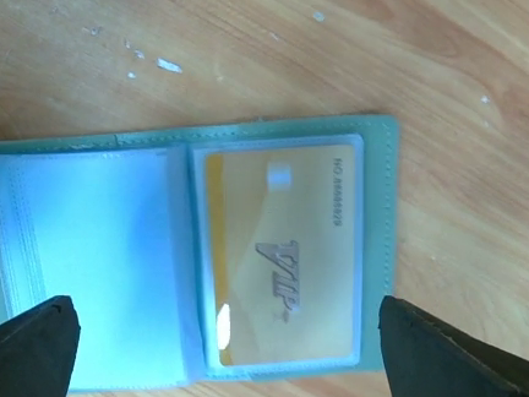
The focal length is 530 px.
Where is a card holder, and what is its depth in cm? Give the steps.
Pixel: (83, 253)
Opposite edges: (175, 129), (193, 382)
Apparent size = √((193 - 175)² + (382 - 129)²) = 254 px
Actual size ≈ 9.9 cm
Depth = focal length × actual size / apparent size = 530 × 9.9 / 254 = 20.7 cm
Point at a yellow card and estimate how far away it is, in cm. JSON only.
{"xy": [282, 253], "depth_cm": 19.8}
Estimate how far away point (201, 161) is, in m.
0.19
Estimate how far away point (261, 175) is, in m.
0.19
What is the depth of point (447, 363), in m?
0.10
